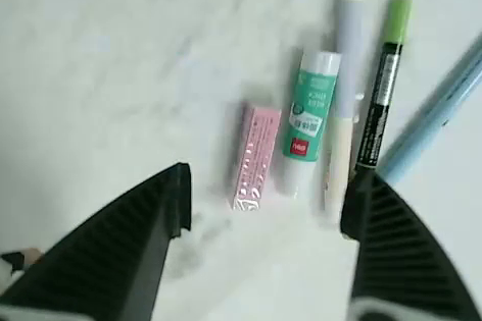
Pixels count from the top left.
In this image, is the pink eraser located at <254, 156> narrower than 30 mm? Yes
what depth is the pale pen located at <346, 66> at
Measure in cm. 25.8
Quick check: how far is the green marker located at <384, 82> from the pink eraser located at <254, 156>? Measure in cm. 8.4
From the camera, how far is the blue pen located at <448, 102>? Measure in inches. 10.6
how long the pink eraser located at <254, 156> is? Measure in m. 0.061
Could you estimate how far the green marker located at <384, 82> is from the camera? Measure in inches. 10.2
